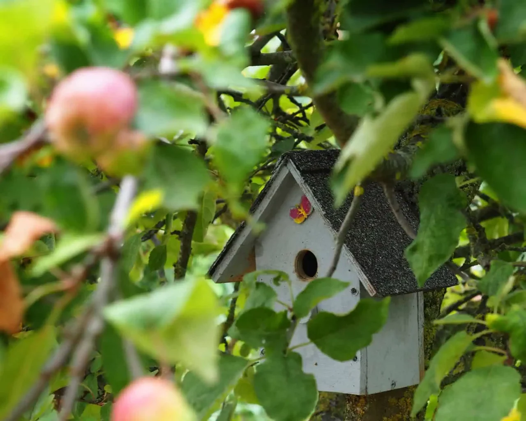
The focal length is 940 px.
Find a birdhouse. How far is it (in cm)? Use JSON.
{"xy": [354, 266], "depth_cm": 91.7}
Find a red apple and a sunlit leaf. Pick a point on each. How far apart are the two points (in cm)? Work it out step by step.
Red apple: pixel (90, 110), depth ≈ 47.6 cm
Sunlit leaf: pixel (375, 139), depth ≈ 52.6 cm
Difference across the image ≈ 15.0 cm
Depth difference = 52.6 − 47.6 = 5.0 cm
Total distance = √(difference across the image² + depth difference²) = √(15.0² + 5.0²) = 15.8 cm
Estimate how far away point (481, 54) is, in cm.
52.6
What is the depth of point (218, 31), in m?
0.531
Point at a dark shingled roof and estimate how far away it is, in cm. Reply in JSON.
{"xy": [365, 227], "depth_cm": 96.7}
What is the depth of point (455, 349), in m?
0.692
